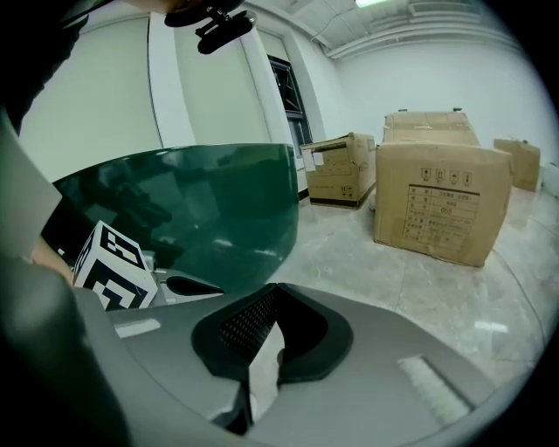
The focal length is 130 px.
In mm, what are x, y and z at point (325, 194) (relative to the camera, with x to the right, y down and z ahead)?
(394, -236, 1055)

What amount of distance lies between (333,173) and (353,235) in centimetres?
49.2

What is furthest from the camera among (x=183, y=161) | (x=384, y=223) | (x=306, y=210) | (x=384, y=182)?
(x=306, y=210)

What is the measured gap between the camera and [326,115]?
1.504 m

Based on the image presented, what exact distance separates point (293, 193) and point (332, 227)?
15.51 inches

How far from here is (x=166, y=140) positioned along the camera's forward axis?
0.588m

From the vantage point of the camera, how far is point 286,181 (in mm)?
496

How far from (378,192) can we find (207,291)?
630 mm

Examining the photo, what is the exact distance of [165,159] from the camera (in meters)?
0.186

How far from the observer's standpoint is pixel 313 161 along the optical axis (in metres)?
0.969

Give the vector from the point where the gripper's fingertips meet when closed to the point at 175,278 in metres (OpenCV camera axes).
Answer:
(-0.145, 0.031, 0.051)

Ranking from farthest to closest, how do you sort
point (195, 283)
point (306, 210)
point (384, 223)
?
point (306, 210)
point (384, 223)
point (195, 283)

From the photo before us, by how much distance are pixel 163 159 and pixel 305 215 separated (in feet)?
3.194

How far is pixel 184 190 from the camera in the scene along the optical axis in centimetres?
23.1

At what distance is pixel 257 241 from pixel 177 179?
0.974ft

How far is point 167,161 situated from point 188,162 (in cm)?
4.1

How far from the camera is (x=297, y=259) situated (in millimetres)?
628

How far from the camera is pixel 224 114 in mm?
903

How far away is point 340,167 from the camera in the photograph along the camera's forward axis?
2.736 feet

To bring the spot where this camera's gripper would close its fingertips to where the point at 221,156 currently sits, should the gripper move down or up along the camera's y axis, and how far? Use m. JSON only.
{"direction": "up", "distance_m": 0.206}

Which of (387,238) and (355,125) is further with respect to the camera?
(355,125)

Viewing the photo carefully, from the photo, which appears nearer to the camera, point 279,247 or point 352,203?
point 279,247

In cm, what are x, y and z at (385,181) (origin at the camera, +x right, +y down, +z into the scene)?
(40.8, -15.7, 40.9)

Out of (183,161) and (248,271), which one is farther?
(248,271)

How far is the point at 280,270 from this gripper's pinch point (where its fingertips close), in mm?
518

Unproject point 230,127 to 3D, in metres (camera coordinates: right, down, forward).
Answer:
(-0.415, -0.821, 0.966)

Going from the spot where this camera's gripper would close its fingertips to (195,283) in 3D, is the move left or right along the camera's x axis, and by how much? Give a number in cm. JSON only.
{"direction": "left", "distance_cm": 12.4}
